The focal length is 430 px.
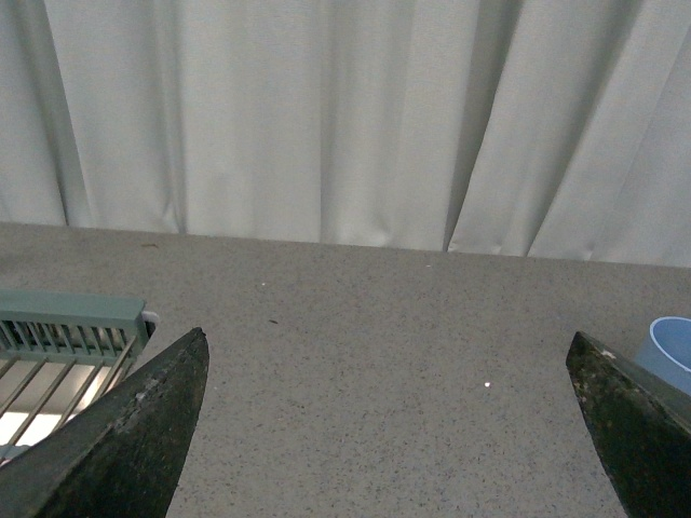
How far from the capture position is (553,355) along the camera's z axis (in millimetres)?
493

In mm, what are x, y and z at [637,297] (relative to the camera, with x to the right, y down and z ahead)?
(411, 45, 599)

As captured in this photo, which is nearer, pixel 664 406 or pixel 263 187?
pixel 664 406

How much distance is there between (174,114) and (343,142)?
0.230 meters

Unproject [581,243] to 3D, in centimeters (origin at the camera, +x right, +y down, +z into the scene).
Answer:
(35.9, -3.4, 65.0)

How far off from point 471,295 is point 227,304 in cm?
31.9

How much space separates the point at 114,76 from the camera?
540 mm

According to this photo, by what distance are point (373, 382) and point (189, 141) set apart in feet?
1.315

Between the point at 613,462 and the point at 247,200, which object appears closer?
the point at 613,462

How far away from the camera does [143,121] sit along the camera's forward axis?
0.577 meters

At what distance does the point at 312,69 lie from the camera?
0.522 metres

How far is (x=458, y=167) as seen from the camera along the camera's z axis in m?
0.603

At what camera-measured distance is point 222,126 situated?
0.571 metres

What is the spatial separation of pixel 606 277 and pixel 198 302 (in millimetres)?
580

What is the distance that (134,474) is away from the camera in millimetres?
71

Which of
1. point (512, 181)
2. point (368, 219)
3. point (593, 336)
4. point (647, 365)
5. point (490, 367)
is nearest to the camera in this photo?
point (647, 365)

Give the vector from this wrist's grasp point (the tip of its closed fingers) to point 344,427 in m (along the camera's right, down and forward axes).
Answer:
(-0.010, 0.131, 0.295)

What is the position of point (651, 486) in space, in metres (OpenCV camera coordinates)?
(0.055, 0.039, 0.076)

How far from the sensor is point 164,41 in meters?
0.527

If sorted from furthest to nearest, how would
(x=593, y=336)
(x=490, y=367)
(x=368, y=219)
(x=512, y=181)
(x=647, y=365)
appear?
(x=368, y=219), (x=512, y=181), (x=593, y=336), (x=490, y=367), (x=647, y=365)

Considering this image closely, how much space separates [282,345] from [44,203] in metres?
0.458

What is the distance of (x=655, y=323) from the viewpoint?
39.3cm

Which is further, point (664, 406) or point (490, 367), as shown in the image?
point (490, 367)

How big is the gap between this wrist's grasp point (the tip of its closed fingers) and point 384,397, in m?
0.346

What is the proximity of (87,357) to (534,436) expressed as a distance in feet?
1.641

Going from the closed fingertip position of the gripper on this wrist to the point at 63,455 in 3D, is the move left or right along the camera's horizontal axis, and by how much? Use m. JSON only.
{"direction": "left", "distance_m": 0.051}

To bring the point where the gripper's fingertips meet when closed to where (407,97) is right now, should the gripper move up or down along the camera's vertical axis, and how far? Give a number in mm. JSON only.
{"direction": "up", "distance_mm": 229}
